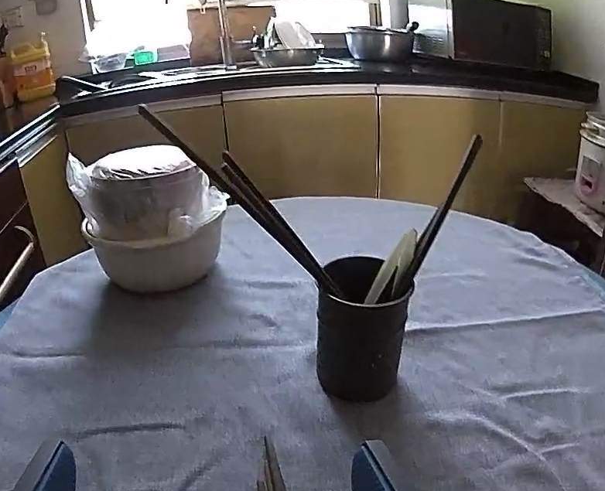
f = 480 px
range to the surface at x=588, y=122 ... 45.0 in.
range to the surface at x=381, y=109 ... 51.3 in.
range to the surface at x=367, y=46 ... 62.8 in.
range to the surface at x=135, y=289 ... 21.7 in.
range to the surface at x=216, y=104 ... 47.3 in.
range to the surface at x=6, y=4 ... 53.6 in.
